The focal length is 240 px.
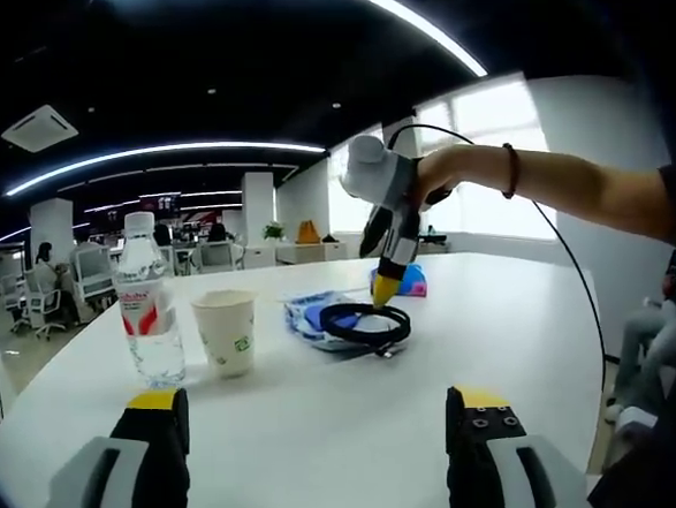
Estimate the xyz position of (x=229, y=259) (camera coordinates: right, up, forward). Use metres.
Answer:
(-1.391, -0.056, 2.938)

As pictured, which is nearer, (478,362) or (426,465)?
(426,465)

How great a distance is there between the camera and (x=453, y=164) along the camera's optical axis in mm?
237

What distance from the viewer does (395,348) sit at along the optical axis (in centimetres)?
28.9

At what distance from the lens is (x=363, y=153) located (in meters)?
0.24

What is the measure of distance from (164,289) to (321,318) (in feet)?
0.66

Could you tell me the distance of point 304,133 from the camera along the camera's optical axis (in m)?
4.22

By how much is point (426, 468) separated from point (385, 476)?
0.094 ft

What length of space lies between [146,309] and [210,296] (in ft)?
0.30

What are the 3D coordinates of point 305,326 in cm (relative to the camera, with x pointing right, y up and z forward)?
(-4.6, -10.5, 34.1)

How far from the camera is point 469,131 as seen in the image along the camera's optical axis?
229.3 cm

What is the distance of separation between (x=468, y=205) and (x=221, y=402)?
2.85 meters

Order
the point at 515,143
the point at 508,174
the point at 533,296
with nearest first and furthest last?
1. the point at 508,174
2. the point at 533,296
3. the point at 515,143

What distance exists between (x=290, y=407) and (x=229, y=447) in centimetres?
6.8

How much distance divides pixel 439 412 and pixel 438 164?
24.8cm

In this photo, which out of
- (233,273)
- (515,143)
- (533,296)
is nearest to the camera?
(533,296)

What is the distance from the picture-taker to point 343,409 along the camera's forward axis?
0.579 feet

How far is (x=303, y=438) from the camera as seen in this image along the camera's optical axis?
0.14m

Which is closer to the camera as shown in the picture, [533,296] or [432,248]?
[533,296]

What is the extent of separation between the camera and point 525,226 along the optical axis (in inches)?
71.31

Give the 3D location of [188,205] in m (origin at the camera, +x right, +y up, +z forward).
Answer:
(-3.636, 1.269, 5.122)

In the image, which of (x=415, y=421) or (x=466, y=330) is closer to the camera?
(x=415, y=421)

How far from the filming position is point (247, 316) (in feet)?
0.73
